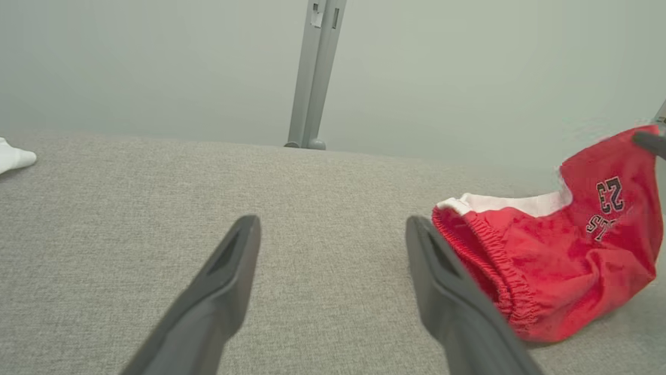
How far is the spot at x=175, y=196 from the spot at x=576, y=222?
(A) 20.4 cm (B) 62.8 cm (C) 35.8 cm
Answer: (C) 35.8 cm
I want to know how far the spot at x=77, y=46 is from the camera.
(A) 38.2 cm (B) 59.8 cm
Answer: (B) 59.8 cm
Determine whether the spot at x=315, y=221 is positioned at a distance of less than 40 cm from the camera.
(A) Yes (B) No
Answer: (A) Yes
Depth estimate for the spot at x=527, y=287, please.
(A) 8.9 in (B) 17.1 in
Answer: (A) 8.9 in
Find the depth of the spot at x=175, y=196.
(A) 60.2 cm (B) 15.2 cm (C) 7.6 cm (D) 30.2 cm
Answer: (D) 30.2 cm
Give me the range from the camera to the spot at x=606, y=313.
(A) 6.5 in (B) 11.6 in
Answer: (B) 11.6 in
